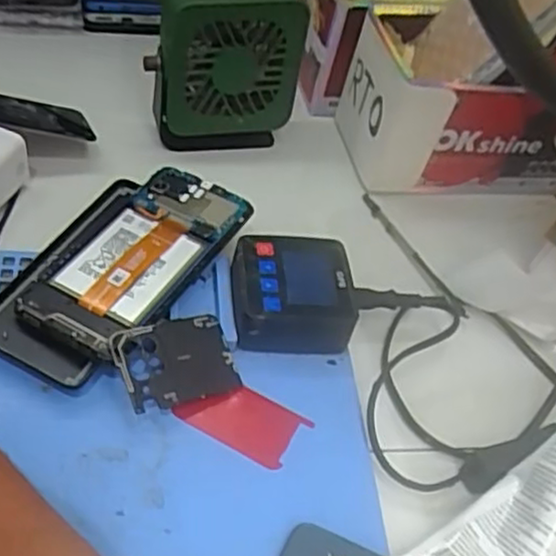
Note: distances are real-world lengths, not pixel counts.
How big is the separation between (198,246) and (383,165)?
172mm

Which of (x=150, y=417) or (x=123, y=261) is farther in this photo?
(x=123, y=261)

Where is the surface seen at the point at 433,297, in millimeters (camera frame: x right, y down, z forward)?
(97, 15, 464)

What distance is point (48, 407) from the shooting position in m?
0.362

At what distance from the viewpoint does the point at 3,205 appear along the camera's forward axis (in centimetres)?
45.7

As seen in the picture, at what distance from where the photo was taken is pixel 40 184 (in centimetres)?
48.6

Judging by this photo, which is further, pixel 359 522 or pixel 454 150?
pixel 454 150

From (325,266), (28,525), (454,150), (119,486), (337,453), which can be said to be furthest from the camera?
(454,150)

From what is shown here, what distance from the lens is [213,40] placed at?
0.493 m

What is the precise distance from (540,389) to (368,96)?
0.238 meters

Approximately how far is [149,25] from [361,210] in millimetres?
264

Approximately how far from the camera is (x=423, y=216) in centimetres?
56.3

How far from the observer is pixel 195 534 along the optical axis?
0.330 metres

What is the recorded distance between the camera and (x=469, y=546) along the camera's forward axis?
1.137 ft

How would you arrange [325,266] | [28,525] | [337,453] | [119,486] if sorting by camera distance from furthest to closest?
[325,266] > [337,453] > [119,486] > [28,525]

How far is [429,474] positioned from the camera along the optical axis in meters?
0.395

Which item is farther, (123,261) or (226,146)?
(226,146)

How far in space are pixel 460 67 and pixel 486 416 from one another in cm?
22.9

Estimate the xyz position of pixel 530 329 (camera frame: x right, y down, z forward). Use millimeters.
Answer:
(160, 36, 473)

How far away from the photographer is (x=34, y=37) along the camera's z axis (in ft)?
2.004

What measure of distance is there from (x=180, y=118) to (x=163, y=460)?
0.271 m

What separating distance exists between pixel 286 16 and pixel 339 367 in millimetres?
236

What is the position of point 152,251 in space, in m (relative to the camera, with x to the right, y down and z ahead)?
(-0.077, -0.015, 0.418)
